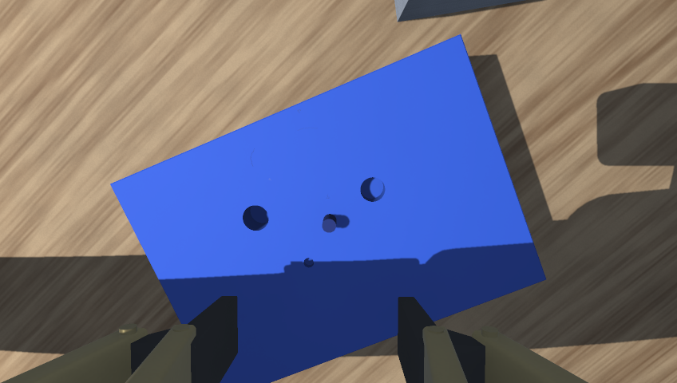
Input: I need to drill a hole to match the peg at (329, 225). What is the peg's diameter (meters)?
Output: 0.006
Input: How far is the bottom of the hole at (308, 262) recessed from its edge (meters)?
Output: 0.003
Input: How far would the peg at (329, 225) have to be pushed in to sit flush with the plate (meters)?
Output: 0.010
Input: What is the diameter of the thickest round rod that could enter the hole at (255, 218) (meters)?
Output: 0.012
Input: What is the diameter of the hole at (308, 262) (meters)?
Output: 0.005
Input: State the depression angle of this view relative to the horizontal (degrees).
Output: 81
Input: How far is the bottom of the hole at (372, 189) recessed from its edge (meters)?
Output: 0.008
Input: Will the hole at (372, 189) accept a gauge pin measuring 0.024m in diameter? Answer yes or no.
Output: No
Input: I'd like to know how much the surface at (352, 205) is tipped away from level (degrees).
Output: 0
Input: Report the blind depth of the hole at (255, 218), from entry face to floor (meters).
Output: 0.015
